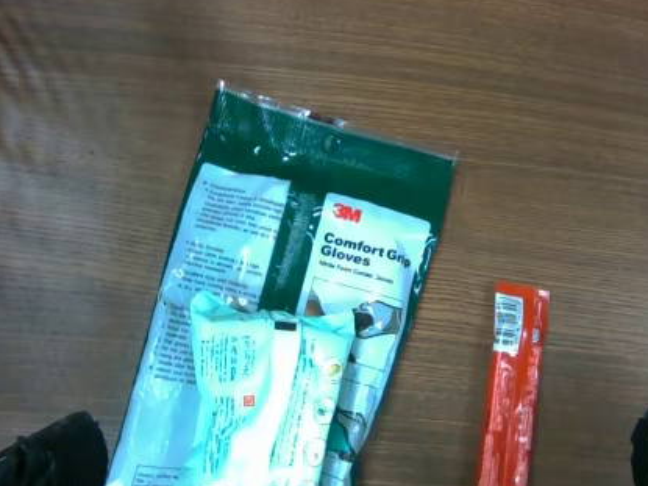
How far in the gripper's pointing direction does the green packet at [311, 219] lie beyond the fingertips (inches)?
7.2in
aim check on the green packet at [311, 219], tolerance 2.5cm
No
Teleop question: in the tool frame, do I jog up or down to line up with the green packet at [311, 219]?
Down
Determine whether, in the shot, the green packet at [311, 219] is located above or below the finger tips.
Above
